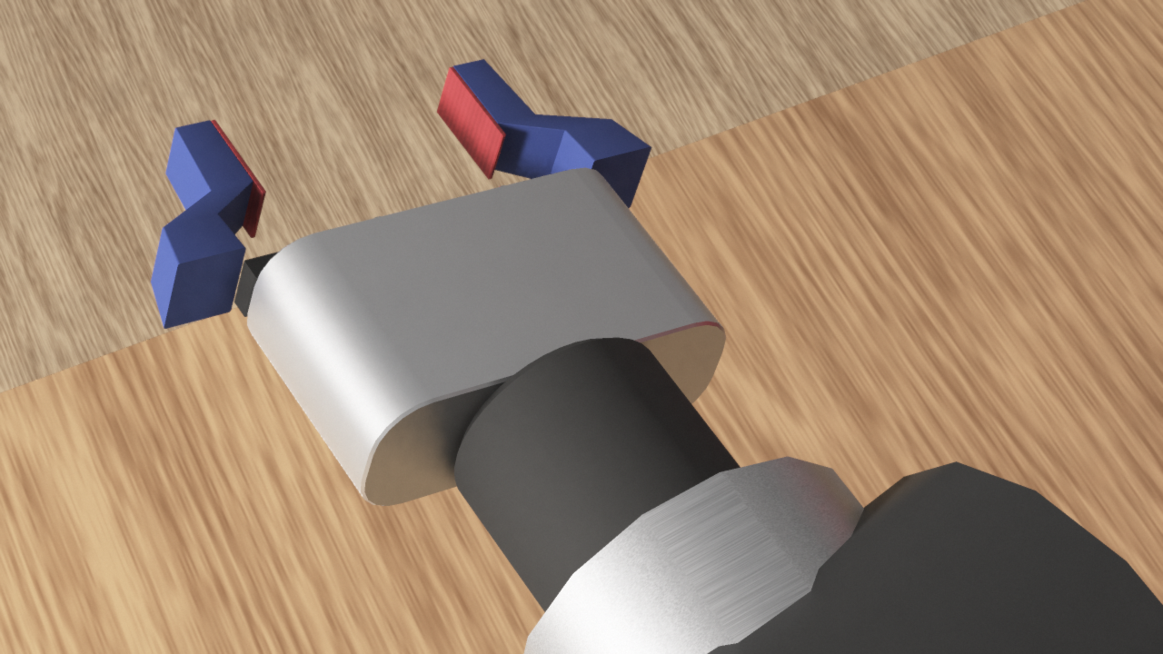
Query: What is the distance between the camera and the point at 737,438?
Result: about 1154 millimeters
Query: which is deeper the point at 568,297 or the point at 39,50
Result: the point at 39,50
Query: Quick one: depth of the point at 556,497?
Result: about 664 millimeters
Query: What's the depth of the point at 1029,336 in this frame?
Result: about 1175 millimeters
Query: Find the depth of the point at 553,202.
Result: about 726 millimeters
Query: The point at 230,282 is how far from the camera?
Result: about 706 millimeters
